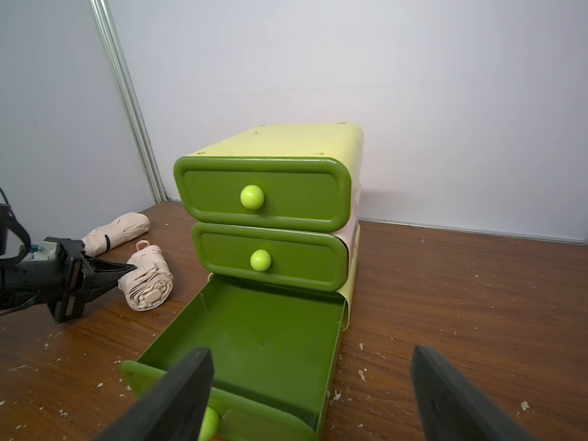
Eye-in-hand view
- If I draw an arrow from the gripper to the round pale-green knob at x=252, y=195, does it point left or right?
= left
- If this photo were mirrored horizontally, on which side of the round pale-green knob would the gripper appear, left or right?
= left
